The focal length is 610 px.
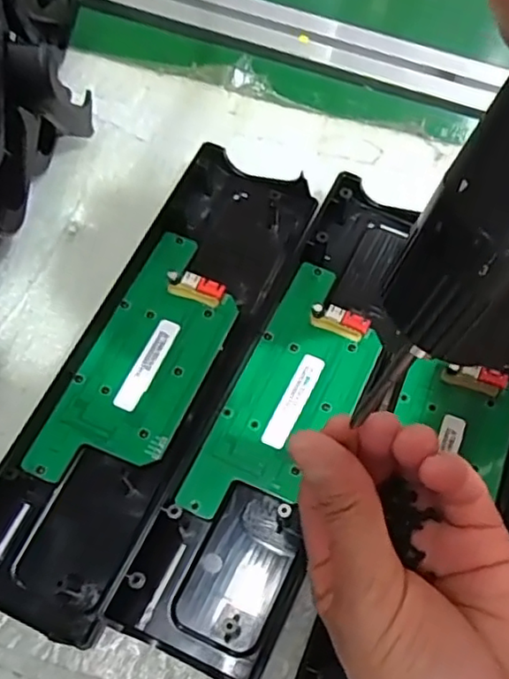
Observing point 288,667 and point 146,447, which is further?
point 146,447

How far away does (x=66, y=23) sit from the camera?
40.0cm

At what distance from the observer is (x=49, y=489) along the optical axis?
268 mm

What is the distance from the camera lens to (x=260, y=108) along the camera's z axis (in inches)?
15.24

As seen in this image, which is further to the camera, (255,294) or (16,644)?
(255,294)

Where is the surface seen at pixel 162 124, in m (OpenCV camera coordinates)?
(-0.053, -0.122, 0.376)

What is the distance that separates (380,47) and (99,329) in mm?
270

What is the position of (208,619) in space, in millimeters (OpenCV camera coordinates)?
(-19, 116, 242)

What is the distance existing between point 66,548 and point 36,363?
9.3 cm

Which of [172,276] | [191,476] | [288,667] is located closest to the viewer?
[288,667]

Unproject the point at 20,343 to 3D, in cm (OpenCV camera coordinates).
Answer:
(-11.5, 0.3, 31.0)

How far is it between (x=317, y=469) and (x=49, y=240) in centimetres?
22.8

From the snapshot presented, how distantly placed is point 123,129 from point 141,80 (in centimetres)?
4.2

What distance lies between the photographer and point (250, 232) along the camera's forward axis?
337mm

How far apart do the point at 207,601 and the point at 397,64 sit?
1.146 ft

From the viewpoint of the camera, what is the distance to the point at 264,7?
1.431 ft

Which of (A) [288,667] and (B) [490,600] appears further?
(A) [288,667]

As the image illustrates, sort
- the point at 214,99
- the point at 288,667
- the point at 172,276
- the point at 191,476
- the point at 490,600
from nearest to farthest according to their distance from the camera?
the point at 490,600
the point at 288,667
the point at 191,476
the point at 172,276
the point at 214,99

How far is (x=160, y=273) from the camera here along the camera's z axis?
0.315 meters

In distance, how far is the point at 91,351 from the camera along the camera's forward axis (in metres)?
0.296

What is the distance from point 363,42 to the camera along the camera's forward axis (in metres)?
0.423

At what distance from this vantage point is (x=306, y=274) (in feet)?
1.035

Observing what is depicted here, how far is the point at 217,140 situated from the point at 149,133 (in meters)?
0.039
